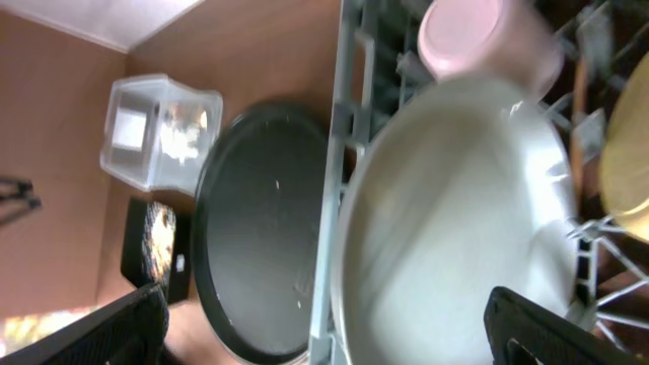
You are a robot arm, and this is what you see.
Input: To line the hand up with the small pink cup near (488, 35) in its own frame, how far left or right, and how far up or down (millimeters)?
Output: Go 91mm right and 70mm up.
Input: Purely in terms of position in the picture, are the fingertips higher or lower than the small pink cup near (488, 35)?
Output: In the picture, the fingertips appear lower than the small pink cup near (488, 35).
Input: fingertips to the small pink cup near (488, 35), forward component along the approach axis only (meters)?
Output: It's 0.126m.
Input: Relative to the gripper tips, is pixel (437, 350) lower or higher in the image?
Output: In the image, pixel (437, 350) appears lower than the gripper tips.
